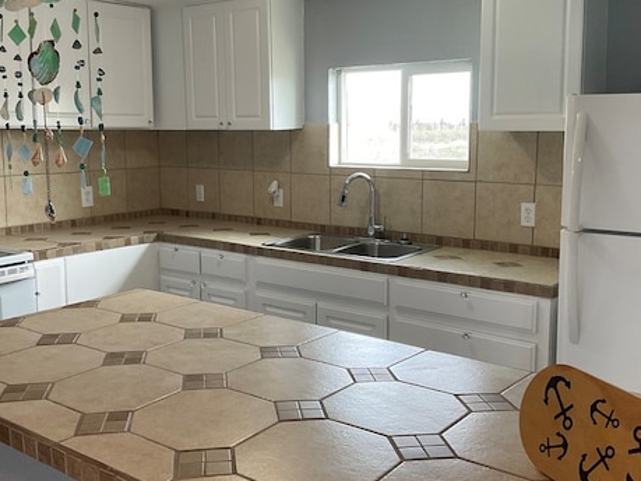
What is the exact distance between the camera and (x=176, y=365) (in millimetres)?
1596

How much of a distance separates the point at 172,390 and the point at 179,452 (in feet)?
0.87

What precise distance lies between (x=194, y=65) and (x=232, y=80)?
0.30 metres

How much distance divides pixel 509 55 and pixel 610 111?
690 mm

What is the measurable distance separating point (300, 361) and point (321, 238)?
231cm

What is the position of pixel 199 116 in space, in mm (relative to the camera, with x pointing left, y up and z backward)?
(732, 744, -4137)

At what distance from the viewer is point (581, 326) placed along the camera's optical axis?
2.58m

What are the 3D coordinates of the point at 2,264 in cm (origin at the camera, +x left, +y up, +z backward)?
(148, -11, -316)

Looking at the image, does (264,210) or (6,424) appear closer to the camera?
(6,424)

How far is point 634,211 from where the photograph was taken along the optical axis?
95.3 inches

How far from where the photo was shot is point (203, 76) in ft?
13.3

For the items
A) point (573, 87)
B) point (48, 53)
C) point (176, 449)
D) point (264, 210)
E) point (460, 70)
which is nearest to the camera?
point (176, 449)

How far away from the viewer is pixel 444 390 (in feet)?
4.87

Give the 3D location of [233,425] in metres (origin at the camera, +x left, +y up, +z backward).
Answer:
(0.16, -0.34, -1.30)

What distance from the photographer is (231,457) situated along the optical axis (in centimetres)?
118

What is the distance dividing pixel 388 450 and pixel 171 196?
3811 mm

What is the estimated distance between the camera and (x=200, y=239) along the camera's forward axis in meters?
3.83

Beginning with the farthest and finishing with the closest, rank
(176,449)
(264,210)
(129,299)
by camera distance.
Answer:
(264,210) → (129,299) → (176,449)

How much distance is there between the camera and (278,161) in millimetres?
4228

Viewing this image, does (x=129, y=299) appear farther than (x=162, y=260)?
No

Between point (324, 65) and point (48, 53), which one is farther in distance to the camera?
point (324, 65)

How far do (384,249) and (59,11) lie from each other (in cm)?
215

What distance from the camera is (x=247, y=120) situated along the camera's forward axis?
155 inches
